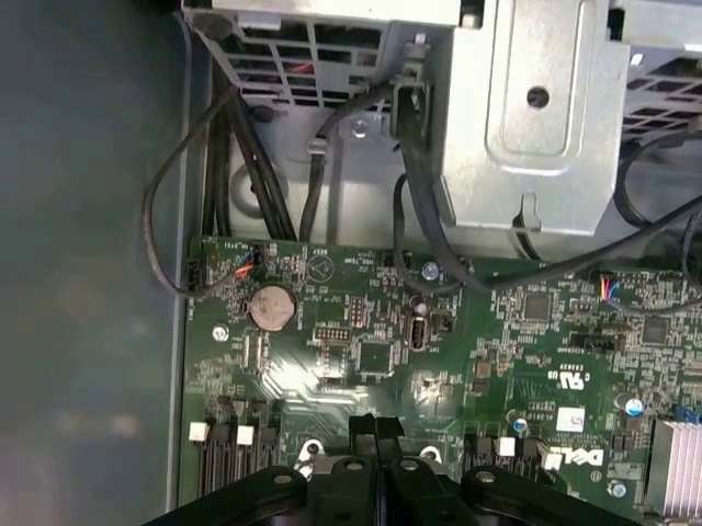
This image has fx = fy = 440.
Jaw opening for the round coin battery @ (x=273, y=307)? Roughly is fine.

Probably around 0.02 m.

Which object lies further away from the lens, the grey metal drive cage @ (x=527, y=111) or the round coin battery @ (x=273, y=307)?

That would be the round coin battery.

